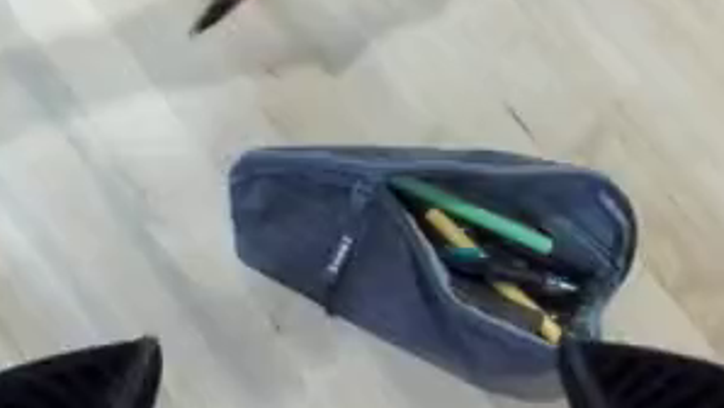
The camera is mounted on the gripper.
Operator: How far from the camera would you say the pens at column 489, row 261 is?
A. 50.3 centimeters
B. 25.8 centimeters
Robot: A
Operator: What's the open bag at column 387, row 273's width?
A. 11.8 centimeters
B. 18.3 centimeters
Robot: A
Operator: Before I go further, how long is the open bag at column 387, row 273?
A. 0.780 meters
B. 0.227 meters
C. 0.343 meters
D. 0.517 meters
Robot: B
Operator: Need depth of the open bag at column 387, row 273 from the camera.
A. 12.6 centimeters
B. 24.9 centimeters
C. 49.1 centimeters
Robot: C
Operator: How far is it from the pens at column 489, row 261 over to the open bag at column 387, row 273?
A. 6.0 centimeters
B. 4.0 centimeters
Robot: A
